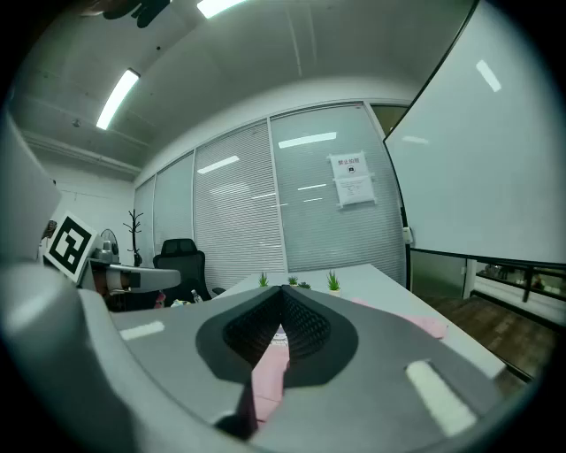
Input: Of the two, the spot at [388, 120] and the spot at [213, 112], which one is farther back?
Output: The spot at [213, 112].
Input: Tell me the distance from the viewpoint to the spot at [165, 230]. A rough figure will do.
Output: 1.64 meters.
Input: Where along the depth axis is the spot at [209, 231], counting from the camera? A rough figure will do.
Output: 1.39 meters.
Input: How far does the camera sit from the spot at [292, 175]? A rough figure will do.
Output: 1.19 meters.
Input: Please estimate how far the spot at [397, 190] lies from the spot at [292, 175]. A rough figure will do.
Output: 0.97 meters.
